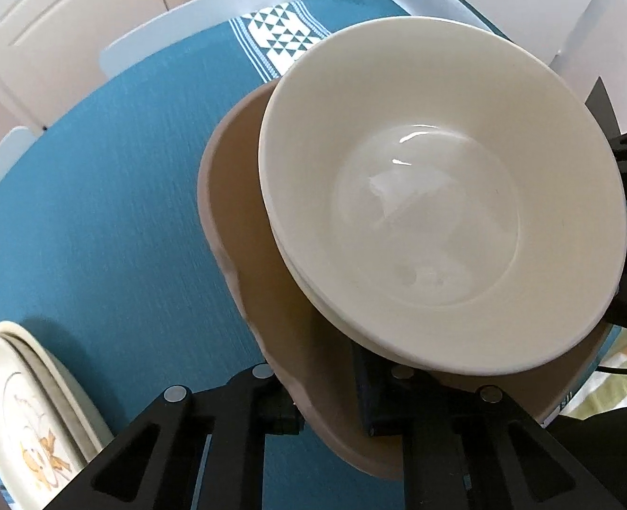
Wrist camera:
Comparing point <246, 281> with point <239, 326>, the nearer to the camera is point <246, 281>.
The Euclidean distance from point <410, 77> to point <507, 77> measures 4 centimeters.
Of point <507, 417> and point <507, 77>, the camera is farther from point <507, 77>.
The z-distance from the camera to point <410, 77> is 9 centimeters.
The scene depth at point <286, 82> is 7 centimeters.
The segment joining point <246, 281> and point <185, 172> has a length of 11 centimeters.
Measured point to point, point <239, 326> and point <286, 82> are 11 centimeters apart.
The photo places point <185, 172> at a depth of 15 centimeters.
